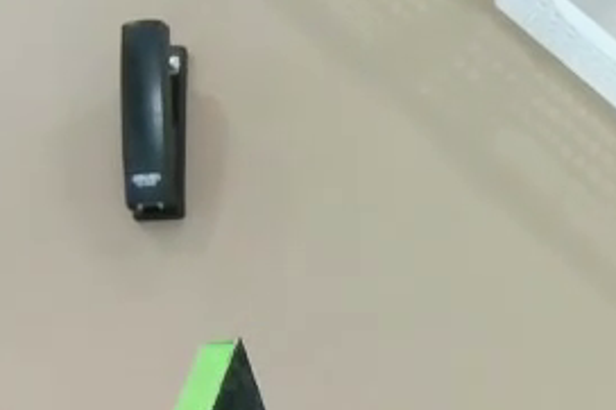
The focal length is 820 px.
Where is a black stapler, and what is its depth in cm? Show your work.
Pixel: (155, 66)
Edges: (154, 21), (154, 218)
Apparent size = 218 - 21 = 197 px
Actual size ~ 11.9 cm
Distance = focal length * actual size / apparent size = 820 * 11.9 / 197 = 49.5 cm
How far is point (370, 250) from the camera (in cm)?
49.4
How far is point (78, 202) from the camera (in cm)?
49.4
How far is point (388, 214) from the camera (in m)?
0.50
